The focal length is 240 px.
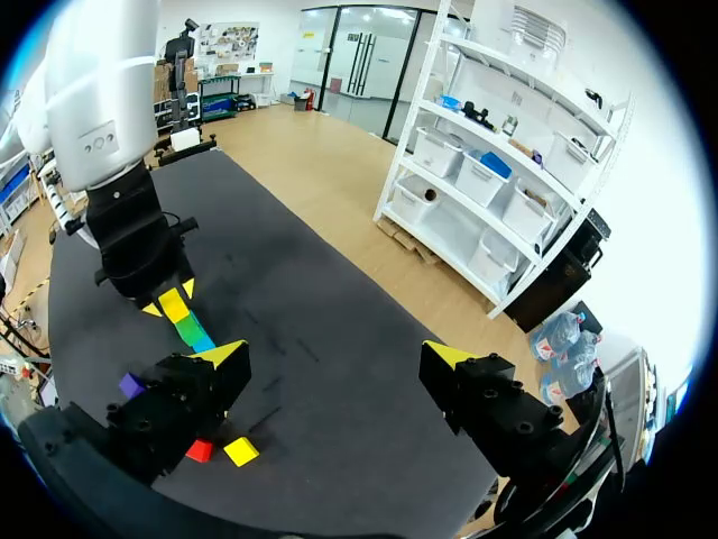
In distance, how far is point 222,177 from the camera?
0.583 metres

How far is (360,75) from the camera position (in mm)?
2637

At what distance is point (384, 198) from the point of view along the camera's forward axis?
1.619m

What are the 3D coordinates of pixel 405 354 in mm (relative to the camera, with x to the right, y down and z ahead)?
(101, 152, 360)

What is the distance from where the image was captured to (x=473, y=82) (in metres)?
1.080

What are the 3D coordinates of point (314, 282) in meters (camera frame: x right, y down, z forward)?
(-0.052, 0.037, 0.421)

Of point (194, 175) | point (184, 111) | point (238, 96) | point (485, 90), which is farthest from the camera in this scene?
point (238, 96)

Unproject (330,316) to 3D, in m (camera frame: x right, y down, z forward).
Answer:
(-0.023, 0.089, 0.383)

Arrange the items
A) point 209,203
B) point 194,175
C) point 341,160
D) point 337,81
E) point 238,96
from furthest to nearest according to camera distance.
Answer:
point 337,81, point 238,96, point 341,160, point 194,175, point 209,203

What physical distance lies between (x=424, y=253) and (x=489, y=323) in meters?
0.662

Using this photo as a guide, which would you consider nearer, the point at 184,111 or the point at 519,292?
the point at 519,292

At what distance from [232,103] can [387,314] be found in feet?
12.093

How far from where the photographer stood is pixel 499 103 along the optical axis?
3.432ft

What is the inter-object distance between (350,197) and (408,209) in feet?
1.858

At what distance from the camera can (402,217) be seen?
1592 mm

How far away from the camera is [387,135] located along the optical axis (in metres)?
2.980

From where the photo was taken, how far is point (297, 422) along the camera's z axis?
26.1 cm

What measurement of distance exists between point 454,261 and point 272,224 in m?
1.253

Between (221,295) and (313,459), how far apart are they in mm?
294

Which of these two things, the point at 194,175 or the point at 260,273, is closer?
the point at 260,273

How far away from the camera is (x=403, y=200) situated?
1.518 meters

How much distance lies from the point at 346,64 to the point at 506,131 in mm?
2946

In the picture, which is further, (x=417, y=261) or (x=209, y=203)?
(x=417, y=261)
